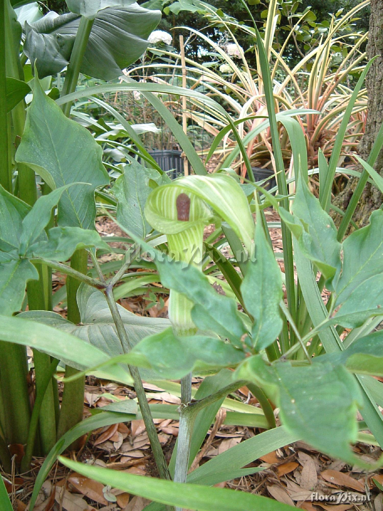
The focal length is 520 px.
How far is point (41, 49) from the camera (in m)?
0.733
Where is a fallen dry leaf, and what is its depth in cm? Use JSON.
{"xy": [342, 479], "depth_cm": 74.3}
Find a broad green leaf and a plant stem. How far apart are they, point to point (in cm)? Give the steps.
Broad green leaf: at (62, 158), depth ≈ 53.8 cm
Plant stem: at (78, 258), depth ≈ 68.9 cm
Gap across the image ≈ 10.6 cm
Depth gap = 68.9 − 53.8 = 15.1 cm
Distance = √(gap across the image² + depth gap²) = √(10.6² + 15.1²) = 18.4 cm
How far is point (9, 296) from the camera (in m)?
0.440
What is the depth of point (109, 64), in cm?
85.8
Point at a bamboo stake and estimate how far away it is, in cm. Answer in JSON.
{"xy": [183, 100], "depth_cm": 176.7}
